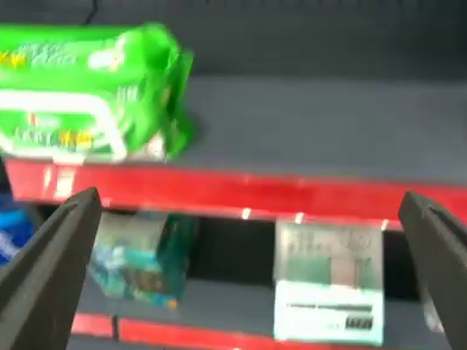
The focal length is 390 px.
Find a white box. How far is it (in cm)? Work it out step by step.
Location: (325, 280)
Endpoints: (274, 282), (383, 285)
Apparent span = sqrt((383 - 274)**2 + (285 - 282)**2) = 109 px
Actual span ~ 17.6 cm
Depth = focal length * actual span / apparent span = 390 * 17.6 / 109 = 63.0 cm
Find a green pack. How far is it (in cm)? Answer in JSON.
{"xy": [51, 89], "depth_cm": 28.6}
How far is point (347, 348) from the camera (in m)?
0.62
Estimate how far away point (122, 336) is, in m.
0.70
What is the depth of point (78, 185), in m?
0.37
